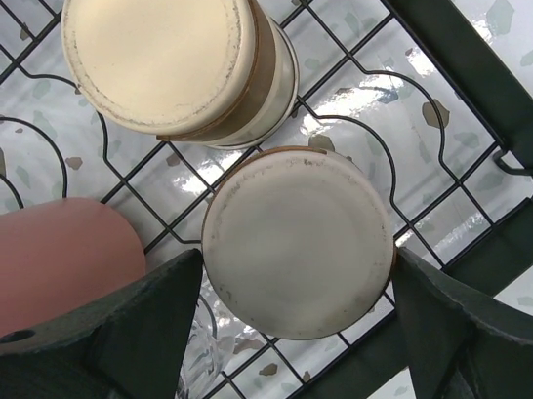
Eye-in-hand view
Is the red-pink cup within a radius of 3 inches around the gripper fingertips?
Answer:
nope
what's the side-to-side gap from the fingers to the dish rack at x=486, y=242
I need it in inches.
Answer:
right: 4 inches
